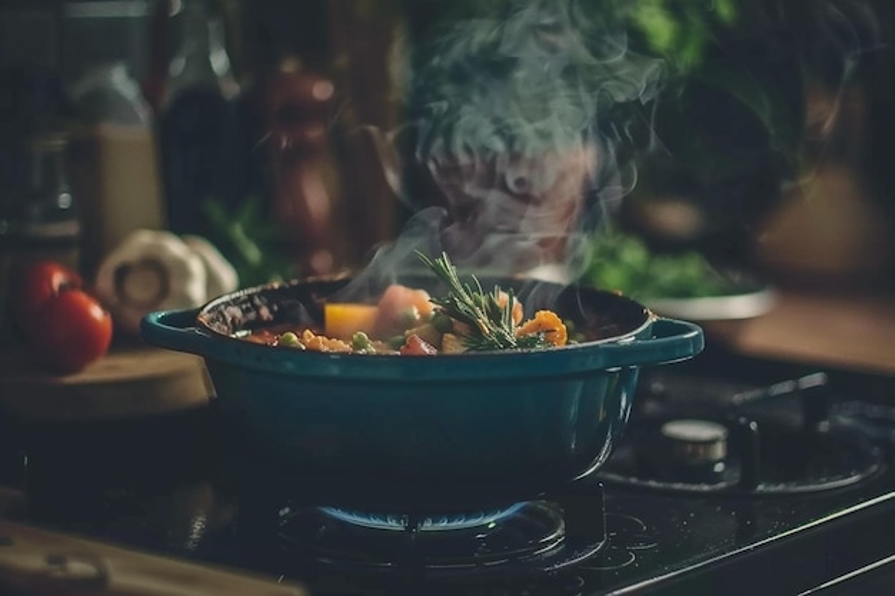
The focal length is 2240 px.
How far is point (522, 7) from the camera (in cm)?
204.2
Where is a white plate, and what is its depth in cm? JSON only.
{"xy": [715, 306], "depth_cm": 202.2}
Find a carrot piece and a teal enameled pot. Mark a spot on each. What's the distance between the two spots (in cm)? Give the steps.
Carrot piece: at (545, 328), depth ≈ 136.1 cm
Teal enameled pot: at (425, 398), depth ≈ 124.3 cm
Gap in the image plane ≈ 8.1 cm
Depth gap = 136.1 − 124.3 = 11.8 cm
Straight-line distance = √(gap in the image plane² + depth gap²) = √(8.1² + 11.8²) = 14.3 cm
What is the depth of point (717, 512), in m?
1.375
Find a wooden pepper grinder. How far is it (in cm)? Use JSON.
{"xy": [303, 166], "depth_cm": 196.9}
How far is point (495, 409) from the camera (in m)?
1.253
